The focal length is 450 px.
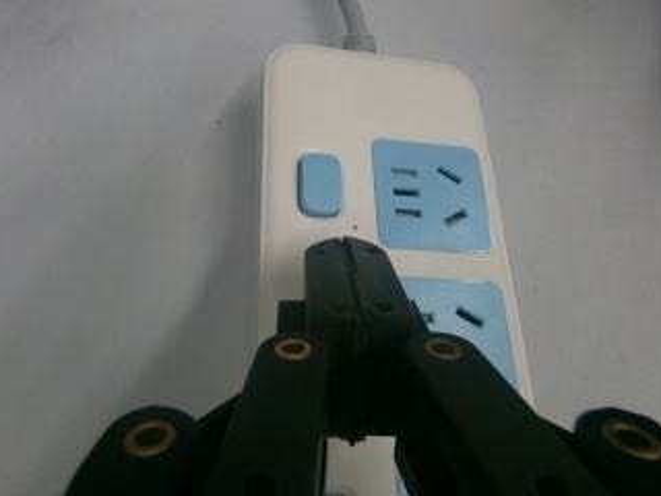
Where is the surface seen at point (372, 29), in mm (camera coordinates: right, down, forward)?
(18, -92, 189)

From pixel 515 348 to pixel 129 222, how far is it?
0.116m

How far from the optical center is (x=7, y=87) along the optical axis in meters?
0.140

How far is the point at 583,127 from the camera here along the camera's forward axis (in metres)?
0.197

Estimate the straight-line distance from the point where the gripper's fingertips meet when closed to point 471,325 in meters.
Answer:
0.037

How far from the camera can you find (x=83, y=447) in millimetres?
111

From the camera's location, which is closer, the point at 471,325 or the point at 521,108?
the point at 471,325

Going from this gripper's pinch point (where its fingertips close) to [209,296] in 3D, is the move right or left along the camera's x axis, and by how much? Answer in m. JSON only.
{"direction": "left", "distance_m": 0.039}

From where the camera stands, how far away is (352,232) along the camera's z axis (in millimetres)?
120

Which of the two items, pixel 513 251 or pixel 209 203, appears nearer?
pixel 209 203

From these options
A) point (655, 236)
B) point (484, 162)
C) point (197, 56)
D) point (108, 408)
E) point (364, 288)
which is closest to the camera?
point (364, 288)

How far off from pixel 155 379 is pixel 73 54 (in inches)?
4.59

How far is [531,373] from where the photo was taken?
150mm

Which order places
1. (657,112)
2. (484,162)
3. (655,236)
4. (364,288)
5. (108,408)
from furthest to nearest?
1. (657,112)
2. (655,236)
3. (484,162)
4. (108,408)
5. (364,288)

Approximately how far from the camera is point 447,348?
2.80 inches

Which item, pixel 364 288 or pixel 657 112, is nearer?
pixel 364 288

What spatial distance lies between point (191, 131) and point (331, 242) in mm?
72

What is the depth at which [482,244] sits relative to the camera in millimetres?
128

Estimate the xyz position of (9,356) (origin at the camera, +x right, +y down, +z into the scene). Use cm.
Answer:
(-8.7, 2.9, 11.4)

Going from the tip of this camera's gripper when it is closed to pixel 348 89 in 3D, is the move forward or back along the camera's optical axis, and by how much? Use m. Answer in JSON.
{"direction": "forward", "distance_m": 0.024}

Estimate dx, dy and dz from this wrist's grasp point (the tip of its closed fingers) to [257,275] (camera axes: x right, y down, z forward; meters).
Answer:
(-0.021, 0.001, 0.001)

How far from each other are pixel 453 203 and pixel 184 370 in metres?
0.090

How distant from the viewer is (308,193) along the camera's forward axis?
120 mm

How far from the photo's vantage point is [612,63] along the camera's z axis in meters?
0.217

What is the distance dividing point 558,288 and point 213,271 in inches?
4.74

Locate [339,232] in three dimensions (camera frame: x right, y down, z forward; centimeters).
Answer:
(0.2, -0.4, 12.0)

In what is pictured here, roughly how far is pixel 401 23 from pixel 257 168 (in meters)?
0.111
